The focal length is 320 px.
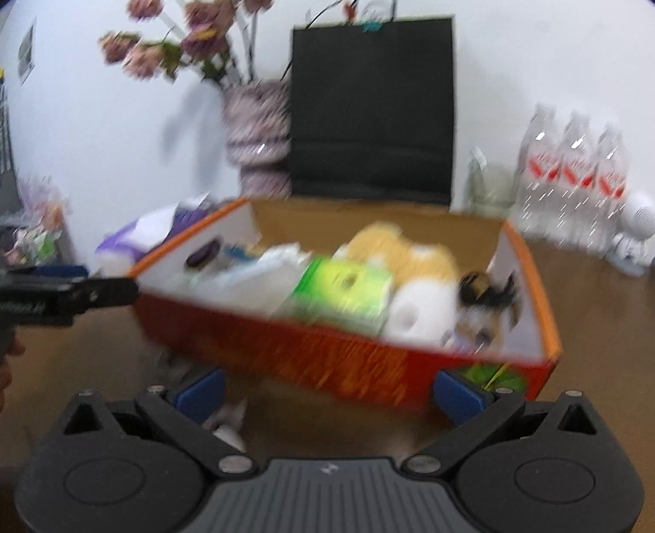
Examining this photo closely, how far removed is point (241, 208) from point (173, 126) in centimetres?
51.7

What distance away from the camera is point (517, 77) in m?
0.385

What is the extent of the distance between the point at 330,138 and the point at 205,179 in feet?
1.383

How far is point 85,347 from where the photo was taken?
26.8 centimetres

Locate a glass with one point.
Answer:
(489, 190)

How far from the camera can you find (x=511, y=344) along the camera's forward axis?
0.709ft

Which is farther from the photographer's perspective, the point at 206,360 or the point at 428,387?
the point at 206,360

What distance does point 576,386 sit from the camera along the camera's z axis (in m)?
0.195

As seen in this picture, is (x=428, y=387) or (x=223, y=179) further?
(x=223, y=179)

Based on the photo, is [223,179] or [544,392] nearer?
[544,392]

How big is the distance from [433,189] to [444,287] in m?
0.230

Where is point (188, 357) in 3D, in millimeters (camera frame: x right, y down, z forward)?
(-119, 76, 249)

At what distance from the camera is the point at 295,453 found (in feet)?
0.578

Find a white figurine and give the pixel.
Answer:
[632,233]

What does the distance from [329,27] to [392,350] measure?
464 mm

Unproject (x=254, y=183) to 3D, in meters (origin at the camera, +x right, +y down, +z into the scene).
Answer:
(-0.131, -0.150, 0.559)

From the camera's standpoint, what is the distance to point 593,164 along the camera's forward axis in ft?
1.140

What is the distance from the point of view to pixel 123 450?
4.9 cm

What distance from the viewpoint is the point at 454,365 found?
0.157 metres
